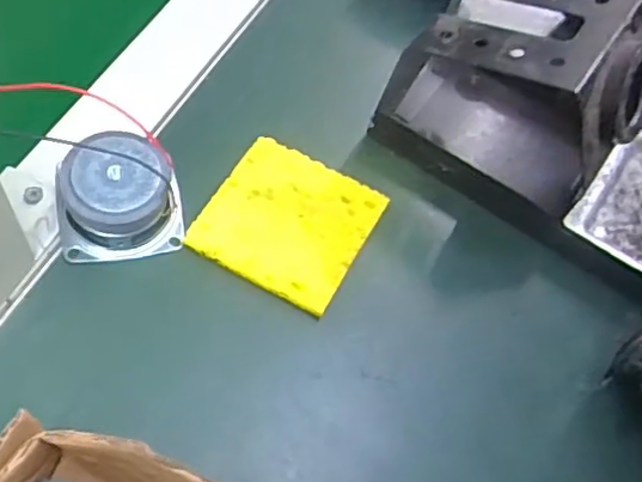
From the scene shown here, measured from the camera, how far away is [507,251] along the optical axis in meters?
0.311

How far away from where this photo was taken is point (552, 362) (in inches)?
11.76

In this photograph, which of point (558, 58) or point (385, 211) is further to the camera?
point (385, 211)

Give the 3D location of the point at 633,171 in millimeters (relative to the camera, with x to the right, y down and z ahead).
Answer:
(137, -30, 334)

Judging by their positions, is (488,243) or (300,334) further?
(488,243)

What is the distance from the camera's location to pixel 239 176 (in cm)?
30.4

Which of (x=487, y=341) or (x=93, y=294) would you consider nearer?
(x=93, y=294)

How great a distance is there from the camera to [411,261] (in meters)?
0.308

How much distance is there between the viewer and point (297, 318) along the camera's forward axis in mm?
284

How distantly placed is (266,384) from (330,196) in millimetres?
88

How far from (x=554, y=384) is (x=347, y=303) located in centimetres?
8.9

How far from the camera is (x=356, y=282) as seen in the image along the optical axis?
0.962 feet

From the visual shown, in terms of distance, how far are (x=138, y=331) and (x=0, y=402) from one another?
59 millimetres

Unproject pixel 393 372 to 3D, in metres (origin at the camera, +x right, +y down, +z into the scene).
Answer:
(0.028, 0.053, 0.281)

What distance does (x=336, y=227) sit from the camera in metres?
0.302

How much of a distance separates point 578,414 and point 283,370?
116 millimetres

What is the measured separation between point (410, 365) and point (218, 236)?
0.311 ft

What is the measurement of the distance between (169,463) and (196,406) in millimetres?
77

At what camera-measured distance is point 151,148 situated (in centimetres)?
27.8

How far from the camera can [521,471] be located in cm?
27.4

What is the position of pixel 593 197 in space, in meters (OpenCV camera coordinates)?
(0.114, -0.018, 0.315)
